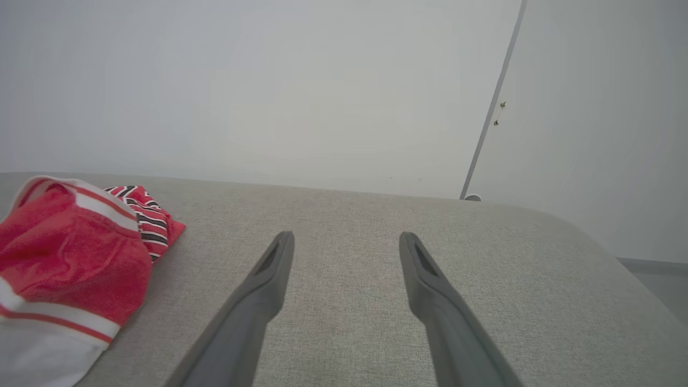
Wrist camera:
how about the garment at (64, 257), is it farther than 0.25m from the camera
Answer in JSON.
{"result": false}
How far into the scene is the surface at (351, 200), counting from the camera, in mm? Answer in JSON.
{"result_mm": 392}
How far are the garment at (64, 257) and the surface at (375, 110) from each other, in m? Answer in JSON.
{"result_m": 0.487}
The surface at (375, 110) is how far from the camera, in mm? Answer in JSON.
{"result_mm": 514}
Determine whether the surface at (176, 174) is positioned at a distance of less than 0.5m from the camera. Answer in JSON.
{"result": false}
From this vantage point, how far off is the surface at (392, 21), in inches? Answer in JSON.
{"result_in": 17.1}
